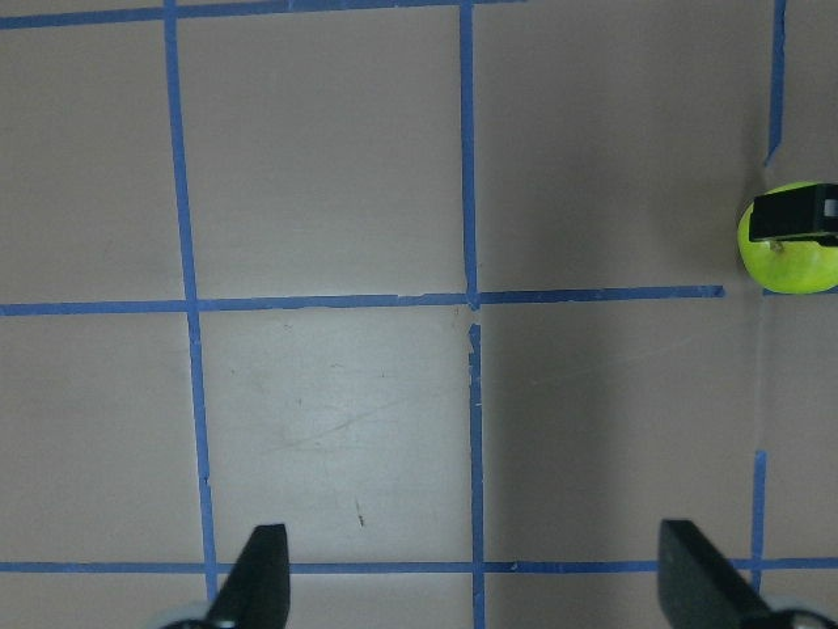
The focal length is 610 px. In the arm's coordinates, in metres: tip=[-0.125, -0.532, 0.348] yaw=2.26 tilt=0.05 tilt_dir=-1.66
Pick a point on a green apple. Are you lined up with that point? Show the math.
Green apple: at (792, 267)
Going straight down, the gripper lands at: (456, 351)
Error right in the picture: about 0.242 m
Error up in the picture: about 0.065 m
Picture right, in the arm's axes = (cos(yaw), sin(yaw)) = (cos(2.26), sin(2.26)) = (-0.636, 0.772)
Picture up, in the arm's axes = (-sin(yaw), cos(yaw)) = (-0.772, -0.636)
Move = error right * picture right + error up * picture up = 0.242 * (-0.636, 0.772) + 0.065 * (-0.772, -0.636) = (-0.204, 0.145) m
Target = tip + move = (-0.125, -0.532) + (-0.204, 0.145) = (-0.329, -0.387) m
Distance to move = sqrt((-0.204)^2 + 0.145^2) = 0.250 m
Lined up (within 0.02 m)? 0.250 >= 0.02, so no
